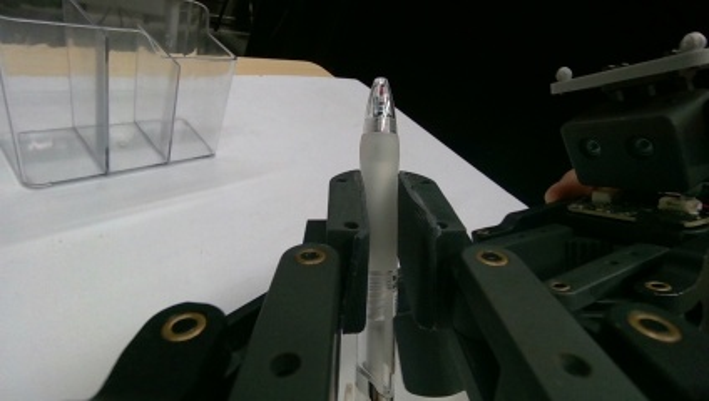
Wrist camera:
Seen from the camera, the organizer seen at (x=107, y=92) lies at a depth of 21 centimetres.
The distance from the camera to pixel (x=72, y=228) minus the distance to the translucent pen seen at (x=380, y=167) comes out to 10 centimetres.
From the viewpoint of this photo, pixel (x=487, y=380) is 7 centimetres away.
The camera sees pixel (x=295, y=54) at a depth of 126 centimetres.
